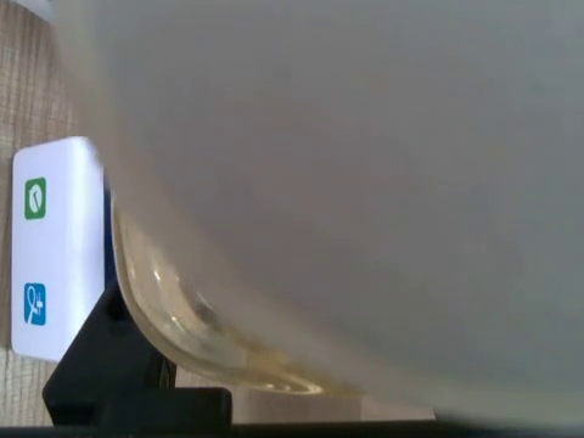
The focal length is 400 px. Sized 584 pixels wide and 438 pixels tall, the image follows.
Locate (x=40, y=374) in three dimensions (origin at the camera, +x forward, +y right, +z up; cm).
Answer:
(18.3, -12.4, -7.7)

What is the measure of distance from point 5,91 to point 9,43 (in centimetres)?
2.5

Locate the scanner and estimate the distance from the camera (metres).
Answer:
(54, 250), 0.157 metres

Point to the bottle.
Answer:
[351,158]

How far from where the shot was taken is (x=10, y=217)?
176 mm

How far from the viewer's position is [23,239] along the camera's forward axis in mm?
166

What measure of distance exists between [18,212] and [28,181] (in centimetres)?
1.5

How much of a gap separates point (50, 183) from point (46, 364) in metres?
0.094

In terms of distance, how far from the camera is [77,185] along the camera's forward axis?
0.510 feet

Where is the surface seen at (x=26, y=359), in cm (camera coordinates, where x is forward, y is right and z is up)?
(17.7, -12.7, -6.8)

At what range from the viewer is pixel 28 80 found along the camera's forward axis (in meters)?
0.187

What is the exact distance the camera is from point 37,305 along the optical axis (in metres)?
0.159

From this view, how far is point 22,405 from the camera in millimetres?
175

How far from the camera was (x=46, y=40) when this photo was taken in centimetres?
19.6

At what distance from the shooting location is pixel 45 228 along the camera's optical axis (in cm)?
16.0
